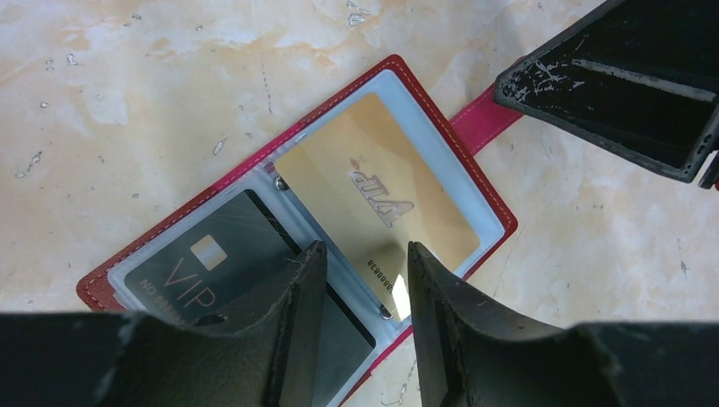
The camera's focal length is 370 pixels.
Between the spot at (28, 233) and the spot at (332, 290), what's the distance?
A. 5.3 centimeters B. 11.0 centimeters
B
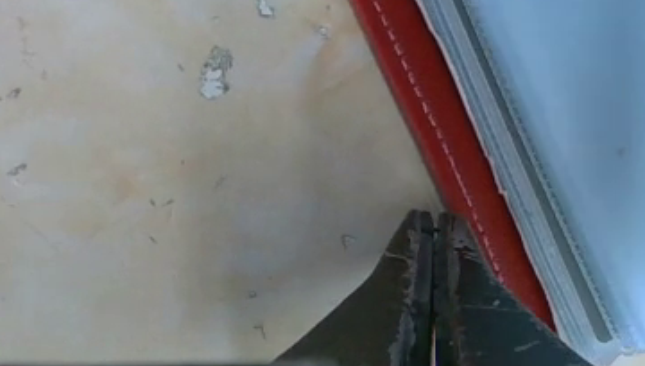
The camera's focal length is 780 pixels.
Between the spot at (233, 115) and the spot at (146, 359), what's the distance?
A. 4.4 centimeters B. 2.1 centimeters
A
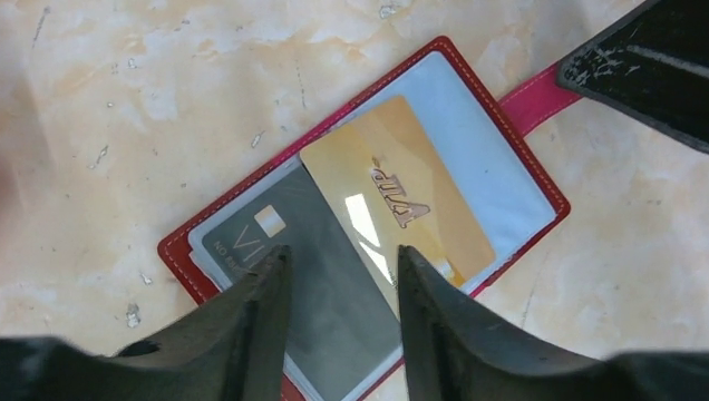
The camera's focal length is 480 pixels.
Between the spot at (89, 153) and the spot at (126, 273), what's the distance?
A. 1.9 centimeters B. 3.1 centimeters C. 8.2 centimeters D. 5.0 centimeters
D
